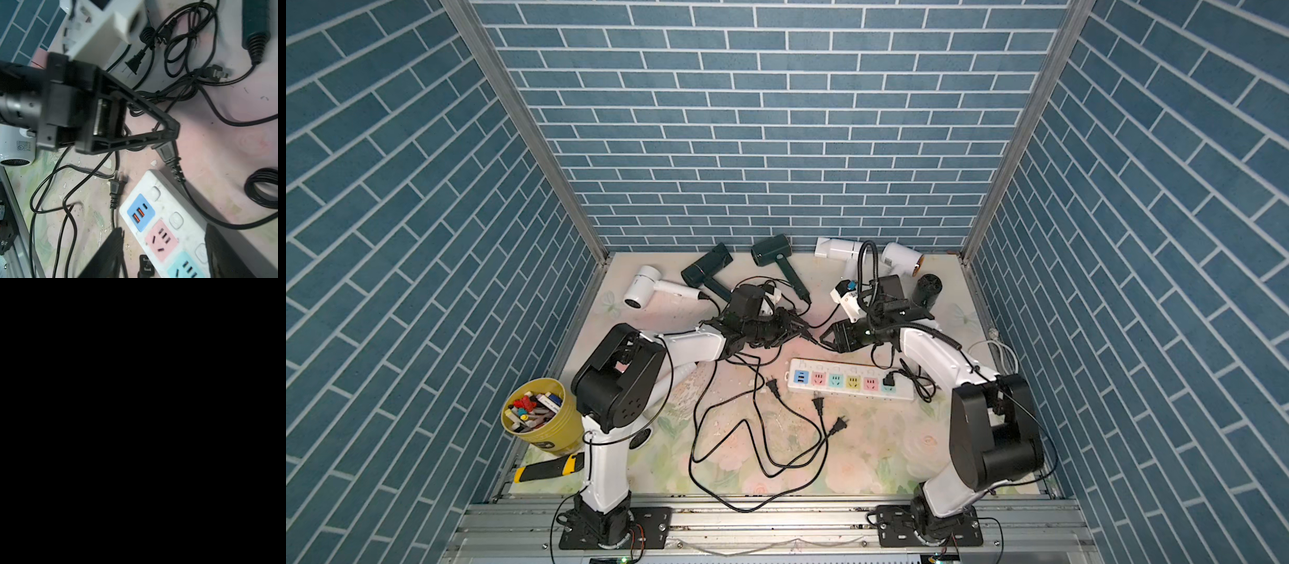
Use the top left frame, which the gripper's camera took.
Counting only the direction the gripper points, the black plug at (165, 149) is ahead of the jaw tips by 7.2 cm.
